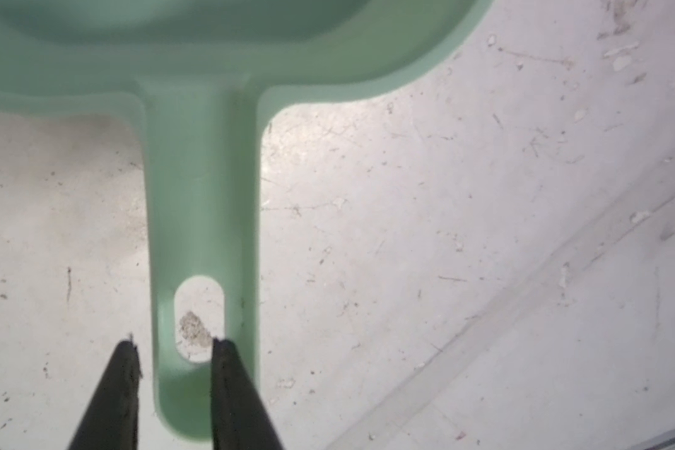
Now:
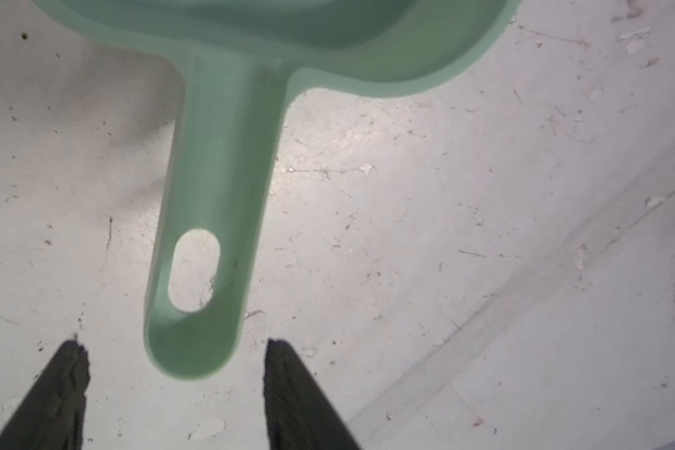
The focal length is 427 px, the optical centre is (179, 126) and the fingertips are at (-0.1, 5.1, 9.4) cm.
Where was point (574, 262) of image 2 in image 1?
[557, 280]
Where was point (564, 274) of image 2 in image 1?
[547, 292]
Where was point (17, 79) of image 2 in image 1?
out of view
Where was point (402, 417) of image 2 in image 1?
[384, 436]
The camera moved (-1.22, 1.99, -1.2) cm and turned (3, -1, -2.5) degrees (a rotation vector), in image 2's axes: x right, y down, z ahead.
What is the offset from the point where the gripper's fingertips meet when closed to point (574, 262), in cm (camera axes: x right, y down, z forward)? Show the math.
Same point in image 1: (557, 280)
Lens distortion: small
With the camera's turn undone = (557, 280) rotated by (-3, 1, 2.5) degrees = (571, 326)
Shift in y = 326 − 262 = 64 px
Pixels from centre = 326 − 126 = 200 px
Depth = (focal length × move down − pixels from centre × move ahead) / shift = (427 × 1.99 − 200 × (-1.2)) / 64 = (849.73 − (-240)) / 64 = 1089.73 / 64 = 17.0 cm
Right of the camera ≈ 15.8 cm
Down from the camera ≈ 5.1 cm
From the fingertips = (right, down, depth) − fingertips = (15.8, 5.1, 17.0) − (-0.1, 5.1, 9.4) = (15.9, 0.0, 7.6) cm
Between the fingers? no
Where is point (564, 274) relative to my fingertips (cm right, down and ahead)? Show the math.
Same point in image 1: (547, 292)
Lens distortion: small
With the camera's turn undone = (547, 292) rotated by (-3, 1, 2.5) degrees = (561, 338)
Shift in y = 338 − 274 = 64 px
Pixels from centre = 338 − 126 = 212 px
Depth = (focal length × move down − pixels from centre × move ahead) / shift = (427 × 1.99 − 212 × (-1.2)) / 64 = (849.73 − (-254.4)) / 64 = 1104.13 / 64 = 17.3 cm
Right of the camera ≈ 15.7 cm
Down from the camera ≈ 5.6 cm
From the fingertips = (right, down, depth) − fingertips = (15.7, 5.6, 17.3) − (-0.1, 5.1, 9.4) = (15.8, 0.5, 7.9) cm
Between the fingers? no
